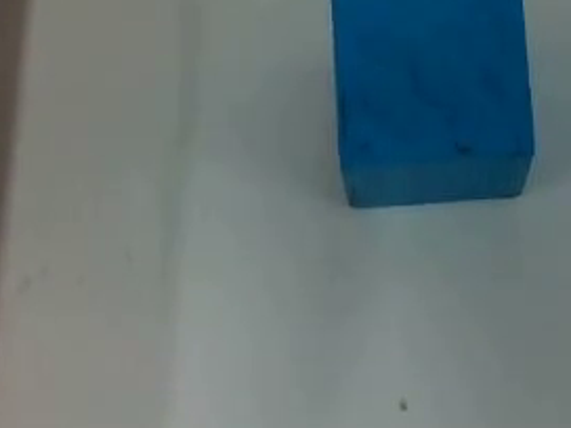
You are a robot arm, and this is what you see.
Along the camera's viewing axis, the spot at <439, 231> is 36 cm out.
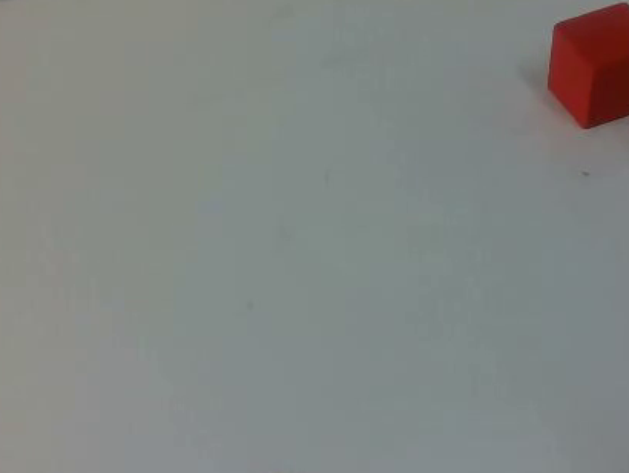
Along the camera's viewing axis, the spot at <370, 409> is 46 cm out.
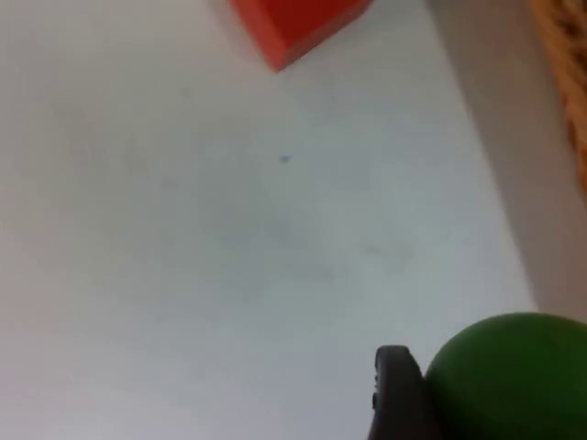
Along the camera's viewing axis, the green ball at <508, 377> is 10 cm out.
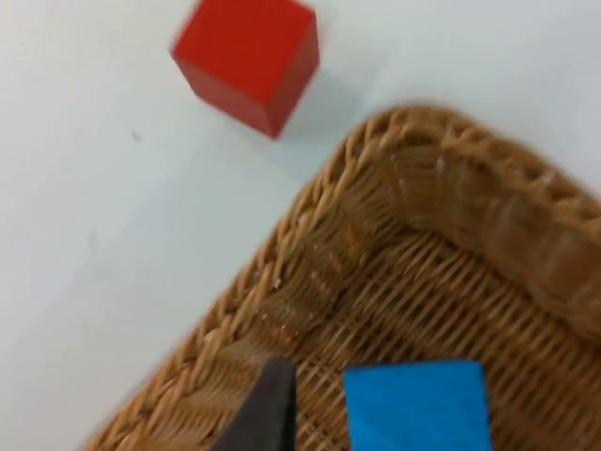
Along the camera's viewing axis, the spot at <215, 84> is 26 cm out.
